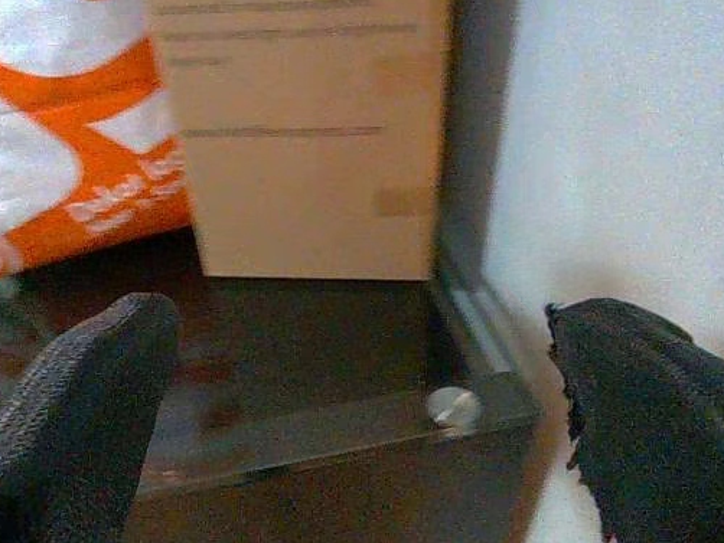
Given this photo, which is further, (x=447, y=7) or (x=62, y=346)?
(x=447, y=7)

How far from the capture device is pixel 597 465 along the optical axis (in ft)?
0.301

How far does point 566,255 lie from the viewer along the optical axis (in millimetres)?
351

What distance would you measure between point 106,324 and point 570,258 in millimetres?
310

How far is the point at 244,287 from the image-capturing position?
440mm

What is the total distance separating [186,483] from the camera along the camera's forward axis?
31.7cm

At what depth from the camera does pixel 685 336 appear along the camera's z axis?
0.089 m

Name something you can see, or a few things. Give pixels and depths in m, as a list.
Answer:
- round metal stud [453, 406]: 0.361 m

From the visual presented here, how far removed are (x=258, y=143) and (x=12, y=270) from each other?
0.758 ft

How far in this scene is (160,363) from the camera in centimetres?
9.1

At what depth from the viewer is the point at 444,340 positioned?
1.332 feet

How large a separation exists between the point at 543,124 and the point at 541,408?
173mm

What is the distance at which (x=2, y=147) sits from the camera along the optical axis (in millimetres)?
378

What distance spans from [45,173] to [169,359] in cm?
36.6

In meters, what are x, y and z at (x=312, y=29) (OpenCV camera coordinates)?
(-0.028, -0.136, 0.324)

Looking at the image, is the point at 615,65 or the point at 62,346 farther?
the point at 615,65

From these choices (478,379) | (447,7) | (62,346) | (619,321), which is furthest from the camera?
(478,379)

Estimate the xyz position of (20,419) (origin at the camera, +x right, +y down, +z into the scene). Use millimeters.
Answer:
(-37, 16, 60)
